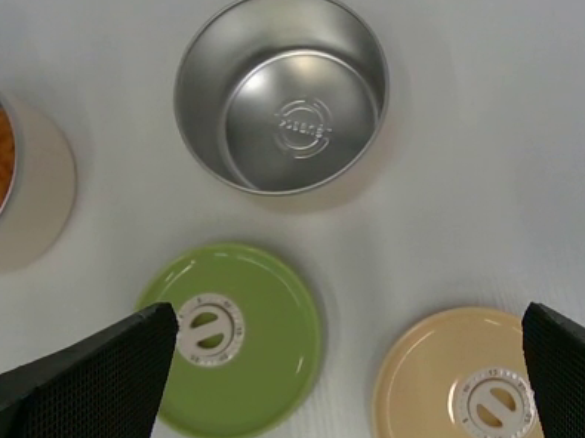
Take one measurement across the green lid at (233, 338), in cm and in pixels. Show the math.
Physical size ≈ 11.3 cm
Edge pixels: (214, 244), (253, 436)
Size in pixels = √((253 - 214)² + (436 - 244)²) = 196 px
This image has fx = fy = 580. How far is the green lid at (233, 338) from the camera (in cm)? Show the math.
Depth = focal length × physical size / size in pixels = 580 × 11.3 / 196 = 33.4 cm
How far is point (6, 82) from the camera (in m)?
0.387
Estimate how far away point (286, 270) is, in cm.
33.8
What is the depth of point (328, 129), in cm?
35.8
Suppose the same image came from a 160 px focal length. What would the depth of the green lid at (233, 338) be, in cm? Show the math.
Depth = focal length × physical size / size in pixels = 160 × 11.3 / 196 = 9.2 cm
